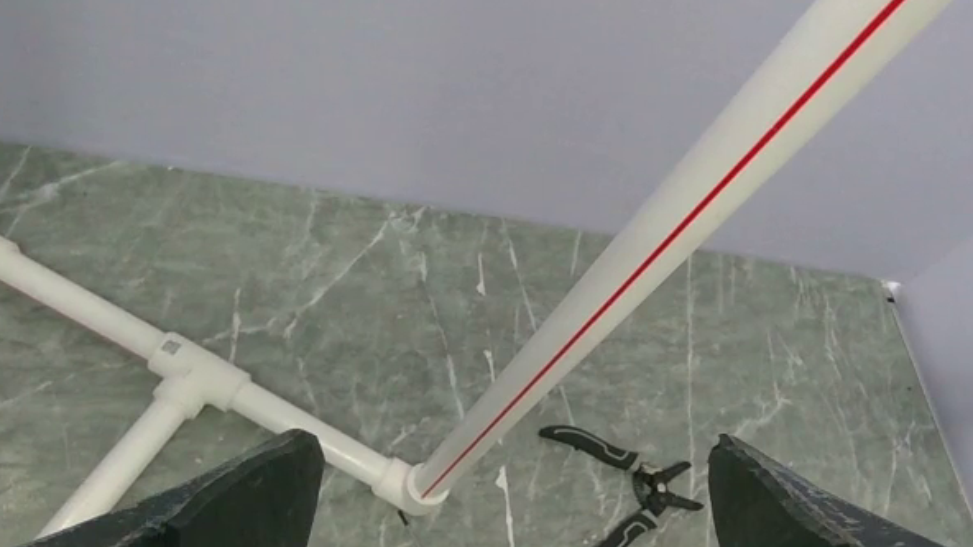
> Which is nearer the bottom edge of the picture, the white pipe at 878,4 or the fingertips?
The fingertips.
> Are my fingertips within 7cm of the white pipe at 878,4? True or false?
False.
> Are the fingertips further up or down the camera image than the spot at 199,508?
Up.
